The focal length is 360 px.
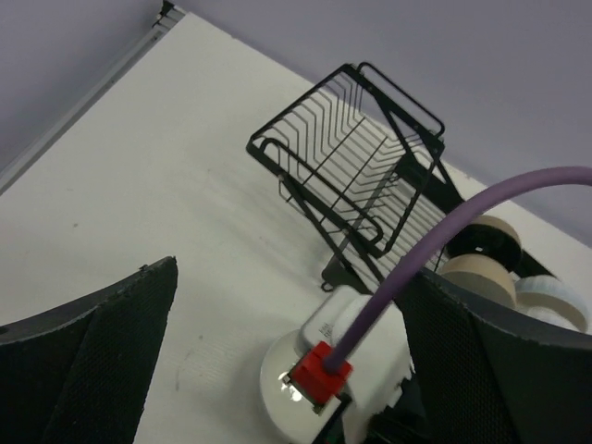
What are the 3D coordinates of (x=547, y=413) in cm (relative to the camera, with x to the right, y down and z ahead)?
(4.3, 3.3, 6.2)

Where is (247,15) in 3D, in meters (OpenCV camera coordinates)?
(-0.099, -0.382, 0.652)

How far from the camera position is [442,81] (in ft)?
2.148

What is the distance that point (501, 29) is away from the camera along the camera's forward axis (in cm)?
56.6

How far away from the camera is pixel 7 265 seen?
1.186 feet

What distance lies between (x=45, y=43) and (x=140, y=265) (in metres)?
0.291

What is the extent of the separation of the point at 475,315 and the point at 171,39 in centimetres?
67.6

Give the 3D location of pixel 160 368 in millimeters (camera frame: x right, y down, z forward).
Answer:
(-147, 150, 373)

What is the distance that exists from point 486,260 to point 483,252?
0.287 feet

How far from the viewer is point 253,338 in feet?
1.408

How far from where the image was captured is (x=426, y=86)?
67.0 centimetres

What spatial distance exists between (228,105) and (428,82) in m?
0.368

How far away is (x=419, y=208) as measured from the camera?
0.647 metres

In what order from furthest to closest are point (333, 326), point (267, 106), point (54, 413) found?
point (267, 106) > point (333, 326) > point (54, 413)

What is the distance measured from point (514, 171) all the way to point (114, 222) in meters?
0.765

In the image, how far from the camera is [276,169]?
407 mm

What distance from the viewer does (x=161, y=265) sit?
12.6cm

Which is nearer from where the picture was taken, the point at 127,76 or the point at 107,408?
the point at 107,408

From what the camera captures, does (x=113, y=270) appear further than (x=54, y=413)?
Yes

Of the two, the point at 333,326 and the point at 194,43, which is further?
the point at 194,43

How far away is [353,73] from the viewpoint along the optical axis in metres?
0.561

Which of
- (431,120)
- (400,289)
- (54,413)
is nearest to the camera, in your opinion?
(54,413)

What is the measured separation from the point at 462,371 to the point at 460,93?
688mm
